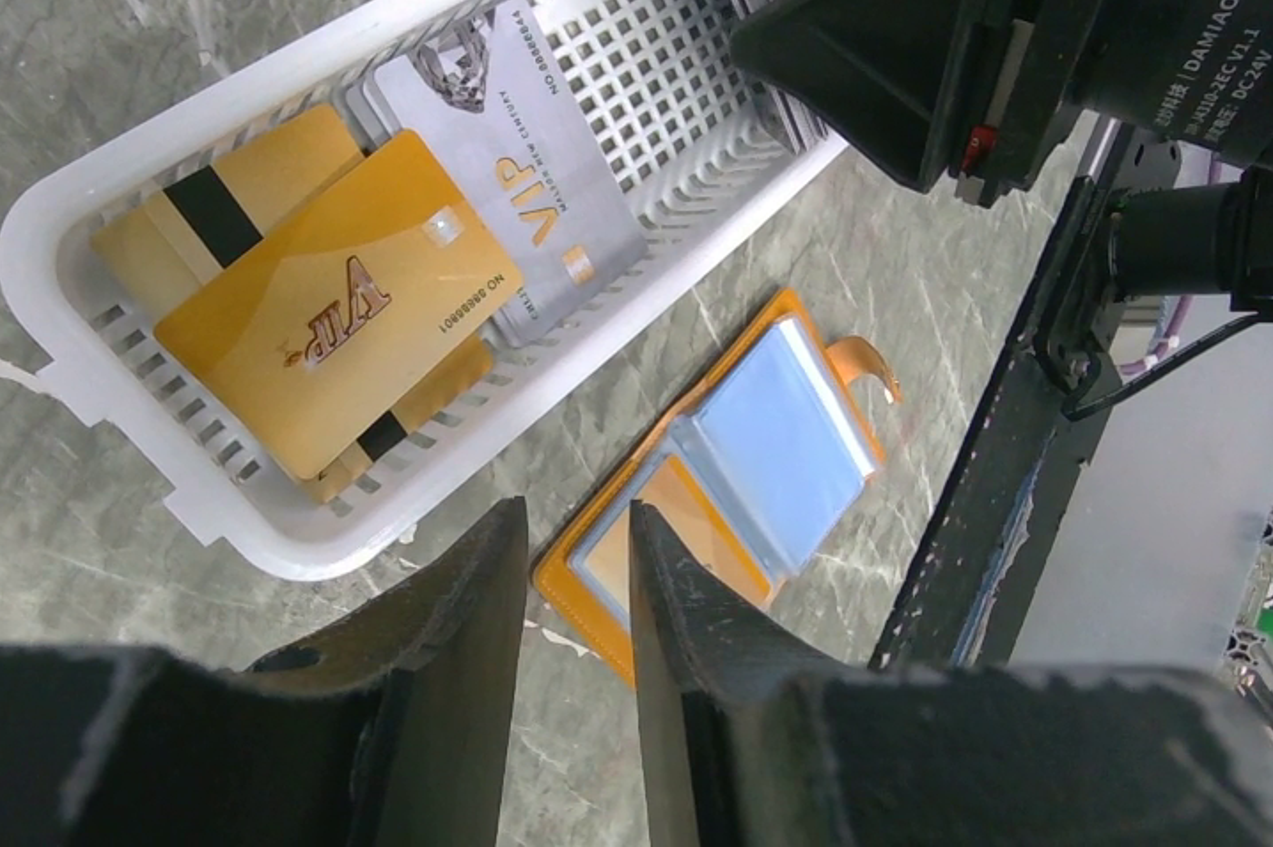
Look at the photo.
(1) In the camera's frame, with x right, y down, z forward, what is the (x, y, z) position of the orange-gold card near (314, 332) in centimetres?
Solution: -7.7, -2.5, 20.0
